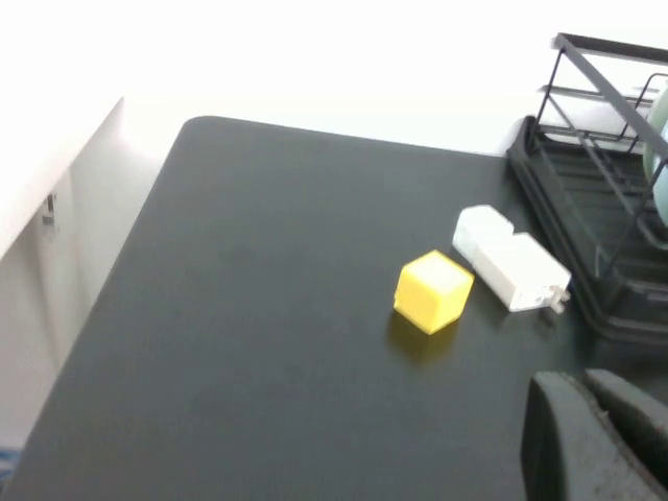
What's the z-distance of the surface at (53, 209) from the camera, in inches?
about 27.5 in

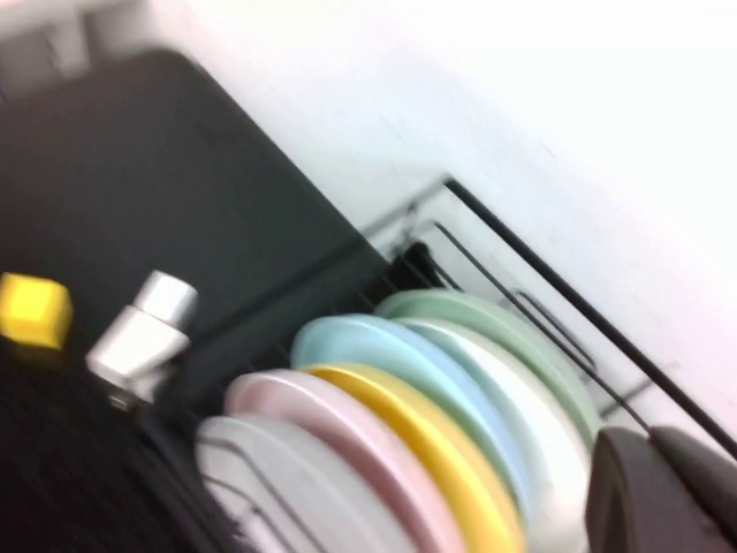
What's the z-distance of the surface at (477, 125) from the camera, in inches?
about 20.6 in

